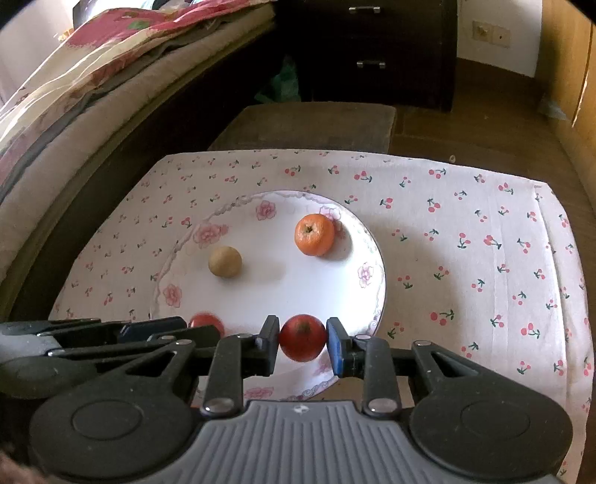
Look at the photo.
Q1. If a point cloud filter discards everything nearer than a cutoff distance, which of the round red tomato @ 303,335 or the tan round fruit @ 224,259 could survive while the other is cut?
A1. The tan round fruit.

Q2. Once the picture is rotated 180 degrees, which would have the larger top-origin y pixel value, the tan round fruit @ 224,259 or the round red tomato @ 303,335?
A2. The tan round fruit.

